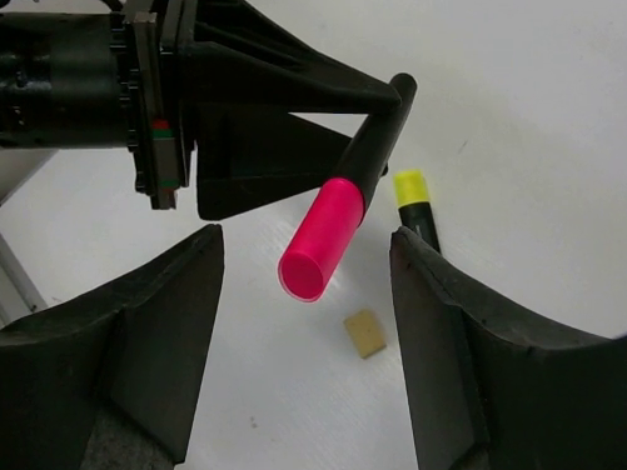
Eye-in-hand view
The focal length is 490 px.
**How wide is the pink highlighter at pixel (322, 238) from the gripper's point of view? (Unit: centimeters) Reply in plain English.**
1.5 centimeters or so.

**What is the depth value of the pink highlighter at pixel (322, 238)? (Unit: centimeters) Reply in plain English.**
It's about 14.4 centimeters away.

